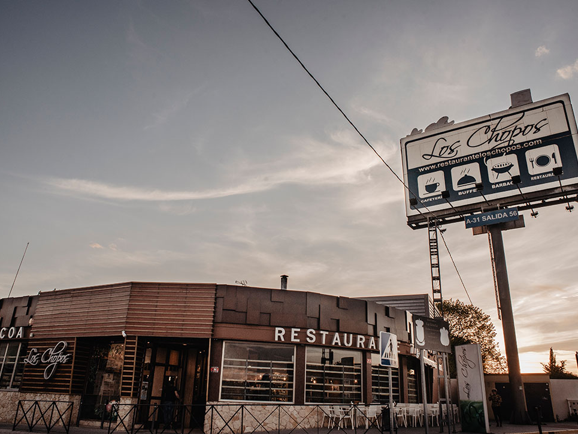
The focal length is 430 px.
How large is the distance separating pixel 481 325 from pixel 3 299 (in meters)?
39.3

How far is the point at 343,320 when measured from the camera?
58.2ft

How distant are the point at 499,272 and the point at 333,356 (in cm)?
1105

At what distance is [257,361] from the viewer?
16050mm

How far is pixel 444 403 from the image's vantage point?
2283 centimetres

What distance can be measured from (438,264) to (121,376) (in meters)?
19.5

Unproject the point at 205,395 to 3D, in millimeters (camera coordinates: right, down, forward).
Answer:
(-3179, 6829, 16498)

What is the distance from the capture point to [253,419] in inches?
589

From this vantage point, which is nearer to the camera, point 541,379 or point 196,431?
point 196,431

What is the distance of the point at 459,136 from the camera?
26690 millimetres

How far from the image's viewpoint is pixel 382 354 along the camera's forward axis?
40.4 feet

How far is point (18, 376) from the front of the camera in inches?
764

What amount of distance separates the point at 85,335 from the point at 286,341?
25.8 ft

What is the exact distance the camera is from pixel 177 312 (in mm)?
15895

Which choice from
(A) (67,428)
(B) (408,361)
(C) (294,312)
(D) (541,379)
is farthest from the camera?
(D) (541,379)

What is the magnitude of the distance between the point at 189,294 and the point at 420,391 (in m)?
13.2

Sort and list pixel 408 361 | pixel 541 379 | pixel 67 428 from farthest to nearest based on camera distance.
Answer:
pixel 541 379, pixel 408 361, pixel 67 428

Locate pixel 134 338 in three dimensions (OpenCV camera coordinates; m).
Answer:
(-5.67, 4.48, 15.83)

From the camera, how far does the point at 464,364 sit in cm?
1618

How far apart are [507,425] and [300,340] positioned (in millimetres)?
11232

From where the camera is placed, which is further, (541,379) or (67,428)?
(541,379)

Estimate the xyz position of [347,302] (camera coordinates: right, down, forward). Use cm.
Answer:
(242, 355, 1804)
